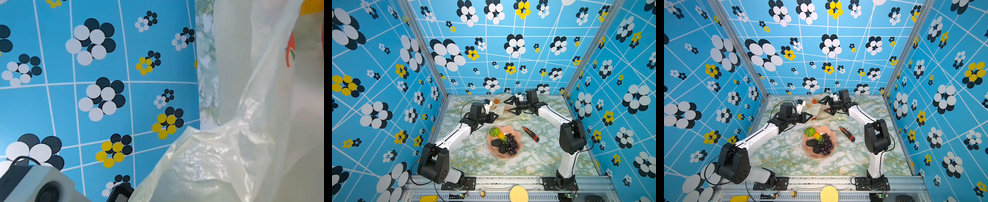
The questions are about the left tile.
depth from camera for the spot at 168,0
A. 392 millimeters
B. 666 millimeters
B
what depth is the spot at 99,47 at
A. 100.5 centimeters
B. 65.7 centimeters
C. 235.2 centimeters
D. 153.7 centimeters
B
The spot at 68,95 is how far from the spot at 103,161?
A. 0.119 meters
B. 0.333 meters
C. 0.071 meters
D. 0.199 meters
D
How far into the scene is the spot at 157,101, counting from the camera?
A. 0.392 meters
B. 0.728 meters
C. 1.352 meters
B
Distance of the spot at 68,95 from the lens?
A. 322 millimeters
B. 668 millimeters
B
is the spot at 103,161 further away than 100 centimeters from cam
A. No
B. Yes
A
